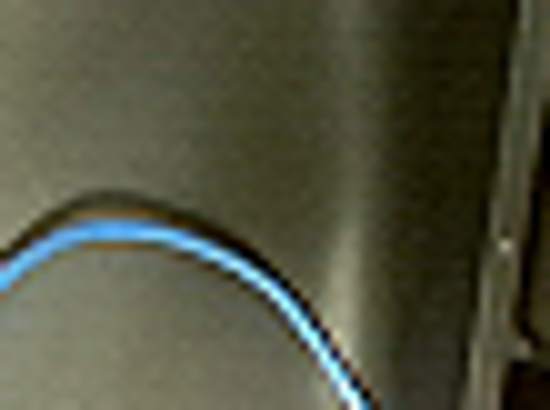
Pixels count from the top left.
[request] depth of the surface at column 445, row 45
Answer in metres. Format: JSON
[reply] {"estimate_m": 0.22}
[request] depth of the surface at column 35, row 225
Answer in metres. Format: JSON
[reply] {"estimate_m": 0.22}
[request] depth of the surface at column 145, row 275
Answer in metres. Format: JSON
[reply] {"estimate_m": 0.23}
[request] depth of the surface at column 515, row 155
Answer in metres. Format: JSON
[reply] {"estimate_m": 0.21}
